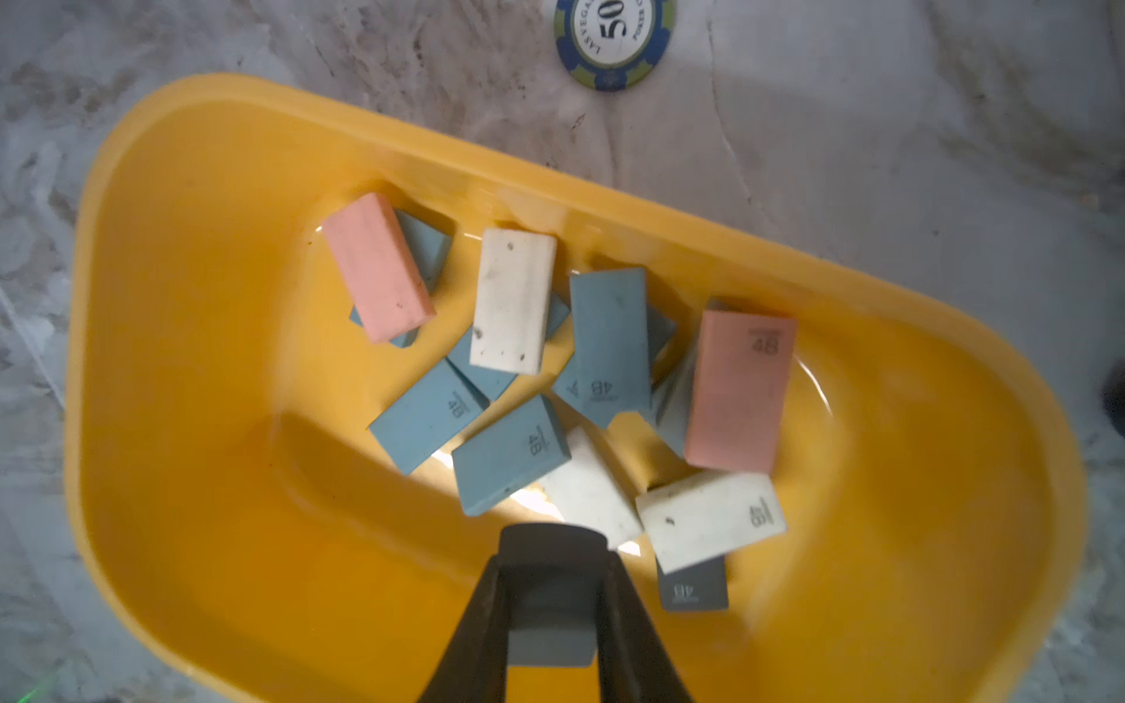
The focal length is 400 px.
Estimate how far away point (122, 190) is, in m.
0.103
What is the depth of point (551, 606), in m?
0.085
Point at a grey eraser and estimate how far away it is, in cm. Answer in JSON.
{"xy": [551, 634], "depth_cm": 9.0}
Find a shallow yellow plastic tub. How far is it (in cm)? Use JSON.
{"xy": [183, 244], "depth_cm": 12.0}
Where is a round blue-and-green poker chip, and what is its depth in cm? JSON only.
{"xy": [614, 44], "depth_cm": 13.4}
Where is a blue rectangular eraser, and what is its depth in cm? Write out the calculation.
Position in the image: (510, 453)
Edge pixels: (488, 426), (525, 486)
Span in the image = √((525 - 488)² + (486 - 426)²) = 70 px
Real span ≈ 2.5 cm
Depth = focal length × real span / span in the image = 400 × 2.5 / 70 = 14.3 cm
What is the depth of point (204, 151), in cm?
11.0
